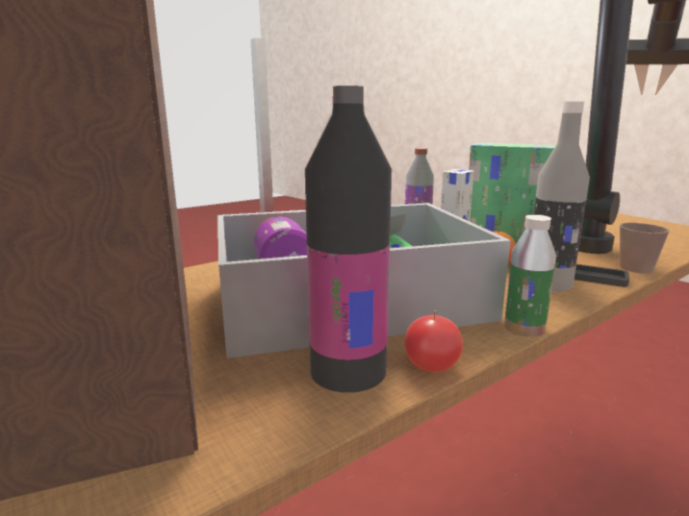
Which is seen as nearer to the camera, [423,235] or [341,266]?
[341,266]

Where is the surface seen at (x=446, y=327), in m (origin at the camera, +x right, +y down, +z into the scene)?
(0.114, 0.077, 0.510)

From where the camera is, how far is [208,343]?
1.959ft

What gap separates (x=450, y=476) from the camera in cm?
136.4

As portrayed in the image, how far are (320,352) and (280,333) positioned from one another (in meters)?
0.10

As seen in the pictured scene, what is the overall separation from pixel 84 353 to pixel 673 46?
1186 millimetres

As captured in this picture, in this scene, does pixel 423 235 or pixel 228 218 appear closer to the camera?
pixel 228 218

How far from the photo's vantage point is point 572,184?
0.70 meters

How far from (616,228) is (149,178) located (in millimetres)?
1165

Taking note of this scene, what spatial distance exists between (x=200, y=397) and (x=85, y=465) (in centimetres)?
12.6

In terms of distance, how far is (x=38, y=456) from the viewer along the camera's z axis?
0.36 meters

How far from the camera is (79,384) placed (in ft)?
1.17

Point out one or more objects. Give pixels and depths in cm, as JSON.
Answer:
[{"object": "bottle", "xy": [347, 249], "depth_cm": 44.3}, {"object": "cup", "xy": [641, 246], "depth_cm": 81.7}]

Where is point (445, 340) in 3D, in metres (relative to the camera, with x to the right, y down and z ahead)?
(0.110, 0.090, 0.500)

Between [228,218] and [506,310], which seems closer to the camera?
[506,310]

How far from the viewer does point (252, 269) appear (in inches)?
21.11

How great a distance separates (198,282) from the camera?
0.81 m

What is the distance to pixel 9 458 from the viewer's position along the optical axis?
14.04 inches
